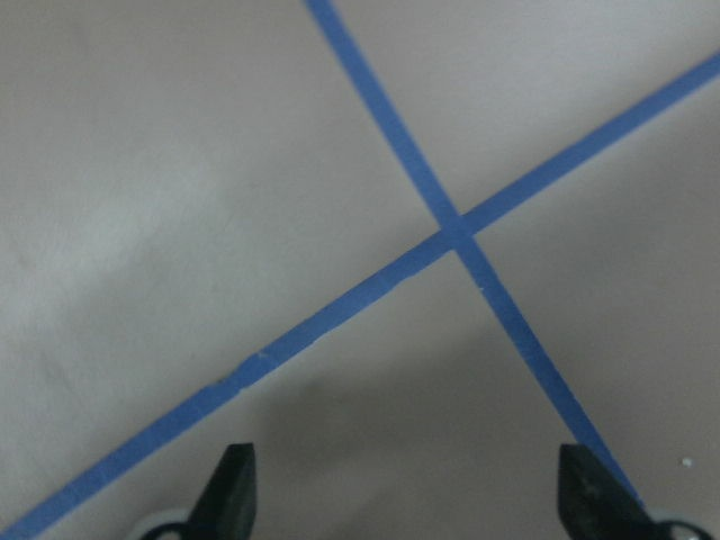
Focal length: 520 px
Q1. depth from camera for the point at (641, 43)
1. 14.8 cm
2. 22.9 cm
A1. 2

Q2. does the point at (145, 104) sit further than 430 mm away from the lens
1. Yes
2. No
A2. 2

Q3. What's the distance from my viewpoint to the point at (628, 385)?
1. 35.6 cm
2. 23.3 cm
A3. 2

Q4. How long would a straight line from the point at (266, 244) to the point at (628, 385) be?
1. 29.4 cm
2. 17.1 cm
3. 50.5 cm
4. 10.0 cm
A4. 2

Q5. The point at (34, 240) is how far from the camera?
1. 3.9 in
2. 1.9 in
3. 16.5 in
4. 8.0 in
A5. 4

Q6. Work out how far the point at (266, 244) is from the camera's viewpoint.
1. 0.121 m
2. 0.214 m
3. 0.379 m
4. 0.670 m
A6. 2

